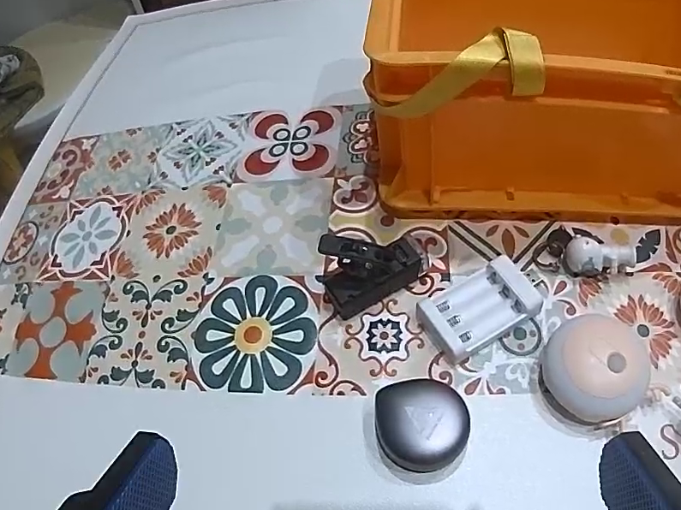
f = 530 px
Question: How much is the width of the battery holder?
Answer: 50 mm

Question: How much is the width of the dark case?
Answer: 56 mm

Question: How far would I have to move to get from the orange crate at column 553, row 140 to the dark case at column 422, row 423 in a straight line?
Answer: 207 mm

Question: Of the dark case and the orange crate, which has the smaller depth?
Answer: the dark case

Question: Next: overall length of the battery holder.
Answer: 79 mm

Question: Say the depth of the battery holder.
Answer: 354 mm

